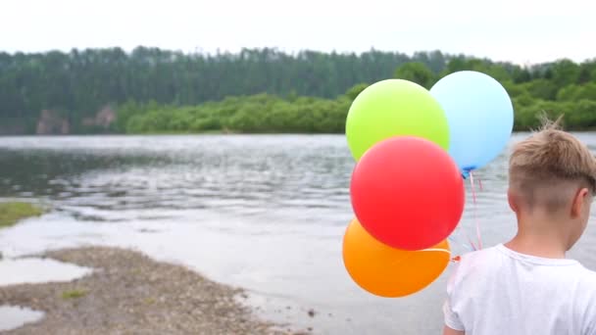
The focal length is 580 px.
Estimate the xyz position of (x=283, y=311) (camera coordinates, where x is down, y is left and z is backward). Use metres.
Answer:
(2.04, 0.20, -8.25)

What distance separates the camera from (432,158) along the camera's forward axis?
7.64ft

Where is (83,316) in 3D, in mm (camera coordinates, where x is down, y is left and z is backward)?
(1960, 2808, -7633)

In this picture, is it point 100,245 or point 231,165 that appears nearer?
point 100,245

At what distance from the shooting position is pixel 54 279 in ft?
32.0

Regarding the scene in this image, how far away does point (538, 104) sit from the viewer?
239ft

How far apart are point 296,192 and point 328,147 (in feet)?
124

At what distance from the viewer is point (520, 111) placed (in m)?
68.9

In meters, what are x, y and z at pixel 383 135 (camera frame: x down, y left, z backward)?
(-0.15, -0.41, -2.82)

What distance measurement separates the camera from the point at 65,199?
2331cm

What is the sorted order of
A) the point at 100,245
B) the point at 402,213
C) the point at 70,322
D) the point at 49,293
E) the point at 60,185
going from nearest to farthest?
the point at 402,213 → the point at 70,322 → the point at 49,293 → the point at 100,245 → the point at 60,185

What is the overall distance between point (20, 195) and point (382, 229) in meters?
25.4

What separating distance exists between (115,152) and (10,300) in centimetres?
6042

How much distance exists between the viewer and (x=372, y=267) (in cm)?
285

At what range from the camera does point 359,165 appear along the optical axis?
241cm

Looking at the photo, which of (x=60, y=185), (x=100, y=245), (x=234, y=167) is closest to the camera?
(x=100, y=245)

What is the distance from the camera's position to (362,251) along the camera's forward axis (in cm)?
287

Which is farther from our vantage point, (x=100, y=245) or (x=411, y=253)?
(x=100, y=245)

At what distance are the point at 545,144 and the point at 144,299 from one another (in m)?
7.50

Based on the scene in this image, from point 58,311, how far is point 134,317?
112cm

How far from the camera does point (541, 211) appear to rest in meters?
1.95

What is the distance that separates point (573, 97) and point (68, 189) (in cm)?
6793

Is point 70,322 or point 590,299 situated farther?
point 70,322
